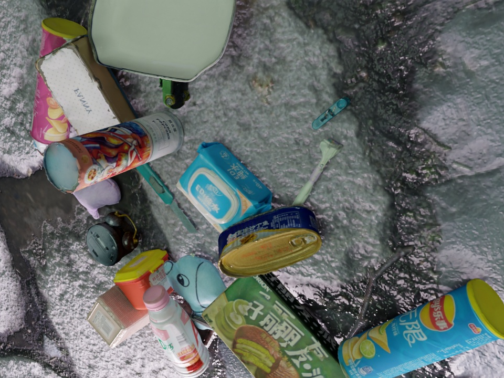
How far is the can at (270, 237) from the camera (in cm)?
67.0
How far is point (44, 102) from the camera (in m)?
0.795
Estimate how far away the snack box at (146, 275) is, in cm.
85.1
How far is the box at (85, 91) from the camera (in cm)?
76.2
